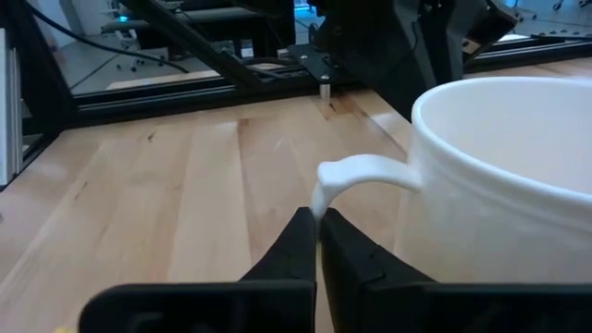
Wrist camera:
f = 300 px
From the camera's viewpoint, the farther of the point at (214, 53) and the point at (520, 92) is the point at (214, 53).
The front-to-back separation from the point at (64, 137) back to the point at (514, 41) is 14 centimetres.
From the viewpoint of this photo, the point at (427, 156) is 9 centimetres away.
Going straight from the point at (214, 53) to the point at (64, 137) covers 19 centimetres.
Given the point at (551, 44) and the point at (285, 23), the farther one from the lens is the point at (285, 23).
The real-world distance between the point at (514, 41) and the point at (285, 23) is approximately 47 centimetres.
